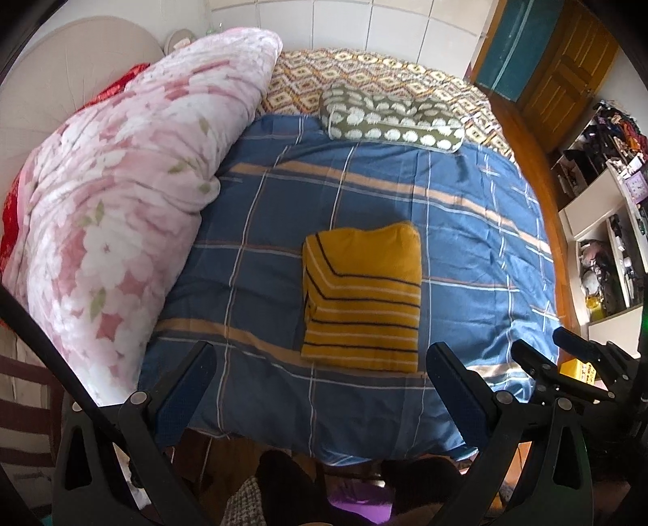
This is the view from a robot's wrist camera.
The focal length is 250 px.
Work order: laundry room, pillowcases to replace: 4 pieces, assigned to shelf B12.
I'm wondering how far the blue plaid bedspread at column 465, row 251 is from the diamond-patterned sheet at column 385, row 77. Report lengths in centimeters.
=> around 86.6 centimeters
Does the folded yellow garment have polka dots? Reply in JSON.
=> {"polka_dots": false, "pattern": "stripes"}
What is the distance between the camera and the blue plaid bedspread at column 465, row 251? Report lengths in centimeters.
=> around 53.0 centimeters
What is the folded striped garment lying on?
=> It is lying on the blue plaid bedding.
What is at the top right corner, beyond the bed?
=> A wooden door
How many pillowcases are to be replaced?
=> The work order lists 4 pieces to be replaced.
